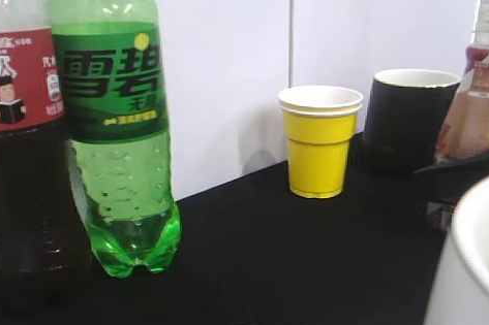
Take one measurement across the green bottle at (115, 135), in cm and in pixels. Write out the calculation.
Real size ≈ 5.6 cm
Edges: (70, 141), (168, 130)
Size in the image = √((168 − 70)² + (141 − 130)²) = 99 px
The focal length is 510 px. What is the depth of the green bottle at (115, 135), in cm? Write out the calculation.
Distance from the camera = focal length × real size ÷ size in the image = 510 × 5.6 ÷ 99 = 28.8 cm
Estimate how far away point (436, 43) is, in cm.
68.3
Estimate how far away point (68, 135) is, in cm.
28.5
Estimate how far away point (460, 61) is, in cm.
74.9
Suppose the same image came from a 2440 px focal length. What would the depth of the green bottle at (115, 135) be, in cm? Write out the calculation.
Distance from the camera = focal length × real size ÷ size in the image = 2440 × 5.6 ÷ 99 = 138.0 cm
